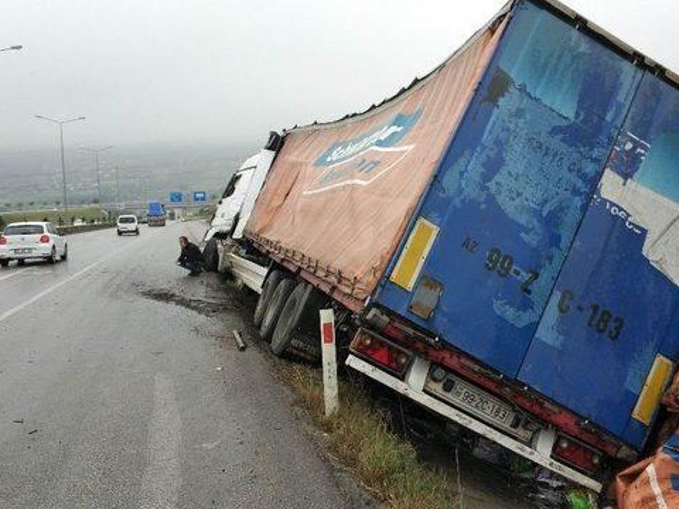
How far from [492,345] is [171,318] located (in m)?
7.46

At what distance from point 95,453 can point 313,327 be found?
2861mm

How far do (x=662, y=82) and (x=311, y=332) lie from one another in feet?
13.8

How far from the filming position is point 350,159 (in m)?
8.44

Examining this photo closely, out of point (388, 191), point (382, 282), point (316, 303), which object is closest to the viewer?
point (382, 282)

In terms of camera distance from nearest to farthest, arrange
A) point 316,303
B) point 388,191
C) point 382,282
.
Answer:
point 382,282 → point 388,191 → point 316,303

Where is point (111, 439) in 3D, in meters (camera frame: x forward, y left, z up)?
(5.67, 1.74, -1.41)

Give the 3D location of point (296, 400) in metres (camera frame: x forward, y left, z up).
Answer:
(6.81, 0.40, -1.37)

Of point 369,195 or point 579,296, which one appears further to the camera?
point 369,195

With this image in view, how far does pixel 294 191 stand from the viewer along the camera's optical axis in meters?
11.1

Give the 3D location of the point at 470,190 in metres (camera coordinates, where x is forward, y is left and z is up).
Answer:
(5.07, -0.92, 0.45)

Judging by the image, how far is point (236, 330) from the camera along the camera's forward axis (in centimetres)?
1057

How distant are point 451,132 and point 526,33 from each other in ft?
2.93

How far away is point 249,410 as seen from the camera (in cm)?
648

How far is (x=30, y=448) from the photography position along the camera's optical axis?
5469 millimetres

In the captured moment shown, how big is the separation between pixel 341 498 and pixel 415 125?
3.33 meters

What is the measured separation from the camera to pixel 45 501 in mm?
4546

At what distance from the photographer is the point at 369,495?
470 cm

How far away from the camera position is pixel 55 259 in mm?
22841

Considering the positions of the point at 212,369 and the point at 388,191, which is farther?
the point at 212,369

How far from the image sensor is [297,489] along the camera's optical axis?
4730mm

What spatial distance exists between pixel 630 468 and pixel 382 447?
1.83 m

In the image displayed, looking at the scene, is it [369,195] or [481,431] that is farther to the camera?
[369,195]
